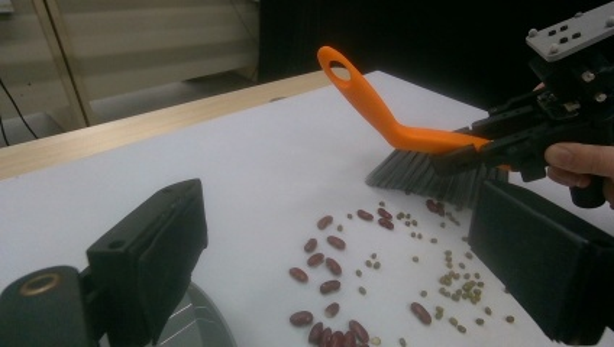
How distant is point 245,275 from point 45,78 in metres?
1.34

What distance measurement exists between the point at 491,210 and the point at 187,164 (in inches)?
11.95

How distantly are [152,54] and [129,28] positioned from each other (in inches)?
5.11

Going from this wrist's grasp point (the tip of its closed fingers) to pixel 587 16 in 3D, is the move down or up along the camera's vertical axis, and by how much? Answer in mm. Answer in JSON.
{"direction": "up", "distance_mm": 115}

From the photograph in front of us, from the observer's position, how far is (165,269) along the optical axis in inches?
2.76

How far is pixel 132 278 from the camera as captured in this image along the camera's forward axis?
60mm

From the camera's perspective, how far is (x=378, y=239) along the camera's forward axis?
27.6 centimetres

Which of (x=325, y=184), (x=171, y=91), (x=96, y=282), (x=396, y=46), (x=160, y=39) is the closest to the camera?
(x=96, y=282)

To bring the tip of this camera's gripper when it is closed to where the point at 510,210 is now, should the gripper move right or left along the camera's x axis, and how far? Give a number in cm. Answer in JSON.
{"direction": "right", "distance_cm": 4.2}

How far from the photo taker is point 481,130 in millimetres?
290

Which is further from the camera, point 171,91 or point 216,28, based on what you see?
point 171,91

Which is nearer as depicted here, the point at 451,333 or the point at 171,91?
the point at 451,333

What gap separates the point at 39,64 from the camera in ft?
3.60

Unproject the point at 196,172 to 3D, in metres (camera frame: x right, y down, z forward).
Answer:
(-0.114, -0.001, 0.322)

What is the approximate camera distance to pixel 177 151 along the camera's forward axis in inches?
13.69

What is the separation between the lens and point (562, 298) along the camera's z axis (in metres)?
0.07

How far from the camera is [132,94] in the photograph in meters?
1.56

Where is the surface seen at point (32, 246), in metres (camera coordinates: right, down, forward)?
(-0.205, 0.054, 0.232)

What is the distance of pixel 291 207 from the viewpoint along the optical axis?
297 millimetres

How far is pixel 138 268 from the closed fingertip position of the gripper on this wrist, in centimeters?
6.9

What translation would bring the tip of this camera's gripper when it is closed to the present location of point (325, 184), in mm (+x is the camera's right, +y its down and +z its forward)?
(9, 4, 217)

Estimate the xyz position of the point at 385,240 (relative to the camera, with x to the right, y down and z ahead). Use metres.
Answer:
(0.069, 0.059, 0.275)

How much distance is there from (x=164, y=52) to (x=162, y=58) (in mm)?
26

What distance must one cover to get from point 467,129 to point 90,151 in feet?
1.35

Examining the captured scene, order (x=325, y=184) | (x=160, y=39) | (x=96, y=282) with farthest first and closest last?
(x=160, y=39), (x=325, y=184), (x=96, y=282)

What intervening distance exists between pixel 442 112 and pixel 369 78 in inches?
6.35

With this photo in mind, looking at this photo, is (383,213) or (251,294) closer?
(251,294)
